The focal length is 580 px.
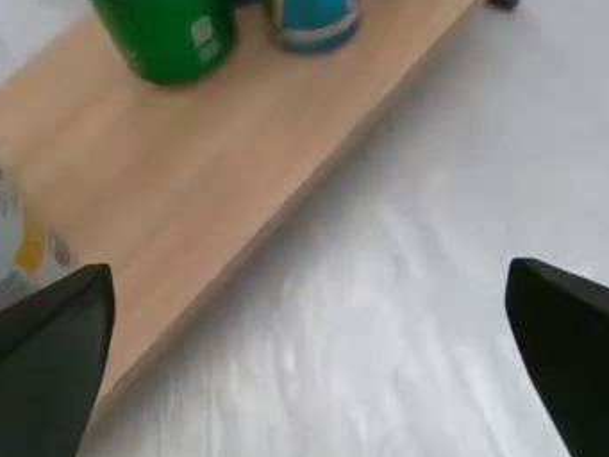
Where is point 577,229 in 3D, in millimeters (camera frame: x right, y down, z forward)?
(130, 0, 288)

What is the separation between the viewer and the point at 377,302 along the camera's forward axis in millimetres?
284

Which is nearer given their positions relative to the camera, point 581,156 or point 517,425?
point 517,425

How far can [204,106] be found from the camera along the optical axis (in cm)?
29.6

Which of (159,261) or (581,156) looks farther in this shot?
(581,156)

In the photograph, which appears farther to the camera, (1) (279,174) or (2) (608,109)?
(2) (608,109)

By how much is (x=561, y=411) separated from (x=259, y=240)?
17.7 cm

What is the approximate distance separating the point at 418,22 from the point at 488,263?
0.128m

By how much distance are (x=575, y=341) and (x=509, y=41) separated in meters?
0.296

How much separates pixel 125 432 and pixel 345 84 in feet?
0.657

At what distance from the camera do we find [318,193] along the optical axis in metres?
0.316

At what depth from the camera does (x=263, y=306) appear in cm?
29.0

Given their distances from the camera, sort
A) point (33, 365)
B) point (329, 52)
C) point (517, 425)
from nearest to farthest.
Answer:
point (33, 365), point (517, 425), point (329, 52)

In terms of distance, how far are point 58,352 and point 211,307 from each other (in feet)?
0.709

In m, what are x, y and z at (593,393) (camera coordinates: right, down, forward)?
(0.042, 0.024, 0.090)

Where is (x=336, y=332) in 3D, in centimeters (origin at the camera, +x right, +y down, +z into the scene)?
(1.4, 4.9, 27.9)

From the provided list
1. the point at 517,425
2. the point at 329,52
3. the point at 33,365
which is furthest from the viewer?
the point at 329,52

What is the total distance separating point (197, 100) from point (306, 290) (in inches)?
4.48

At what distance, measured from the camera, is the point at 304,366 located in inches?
10.76

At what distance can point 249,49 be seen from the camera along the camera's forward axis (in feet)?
1.016

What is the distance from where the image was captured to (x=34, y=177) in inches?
11.36

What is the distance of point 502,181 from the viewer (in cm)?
30.5

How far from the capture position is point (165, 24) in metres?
0.261
